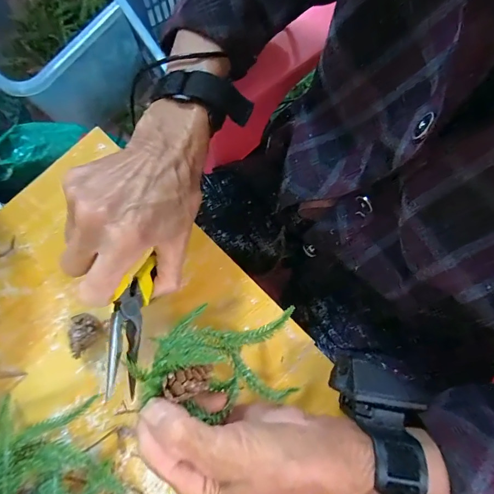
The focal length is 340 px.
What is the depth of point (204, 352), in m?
0.199
